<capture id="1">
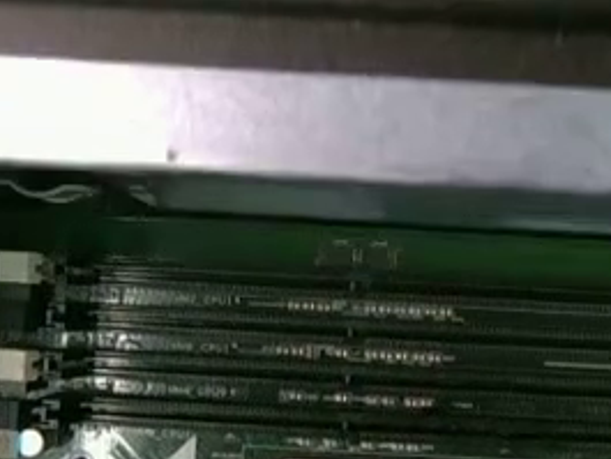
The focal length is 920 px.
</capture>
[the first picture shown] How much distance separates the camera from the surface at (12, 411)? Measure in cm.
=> 19.7 cm
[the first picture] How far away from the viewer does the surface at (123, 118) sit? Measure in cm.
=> 6.0 cm
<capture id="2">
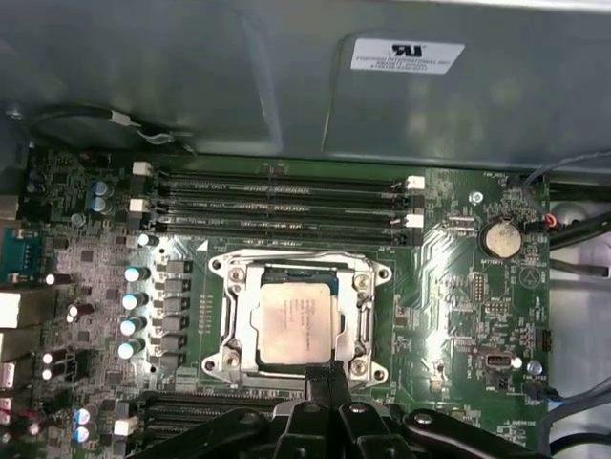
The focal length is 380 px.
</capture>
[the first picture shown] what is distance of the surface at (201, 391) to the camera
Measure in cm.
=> 20.7 cm
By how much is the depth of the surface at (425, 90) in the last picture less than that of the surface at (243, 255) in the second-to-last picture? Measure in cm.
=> 7.7 cm
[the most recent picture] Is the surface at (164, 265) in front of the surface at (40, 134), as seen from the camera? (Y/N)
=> N
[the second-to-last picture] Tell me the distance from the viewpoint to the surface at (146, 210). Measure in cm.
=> 21.4 cm
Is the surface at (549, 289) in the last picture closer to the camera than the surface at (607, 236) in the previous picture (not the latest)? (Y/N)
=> N
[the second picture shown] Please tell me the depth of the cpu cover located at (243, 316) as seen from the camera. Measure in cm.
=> 20.5 cm
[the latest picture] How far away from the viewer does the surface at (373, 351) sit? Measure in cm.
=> 21.0 cm
